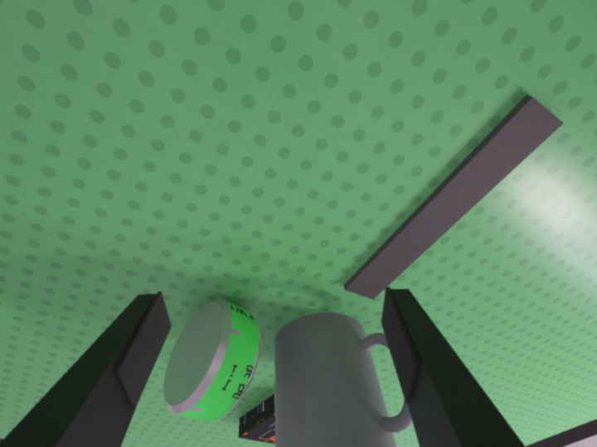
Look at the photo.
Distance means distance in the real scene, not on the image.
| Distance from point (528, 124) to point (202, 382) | 25.8 cm |
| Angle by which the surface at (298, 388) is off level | 89° |
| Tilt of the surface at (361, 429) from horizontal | 90° |
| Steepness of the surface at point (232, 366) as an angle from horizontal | 56° |
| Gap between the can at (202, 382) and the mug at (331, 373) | 4.3 cm |
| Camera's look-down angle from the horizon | 51° |
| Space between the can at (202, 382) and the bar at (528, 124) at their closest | 7.7 cm |
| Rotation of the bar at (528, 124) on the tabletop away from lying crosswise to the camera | 60° |
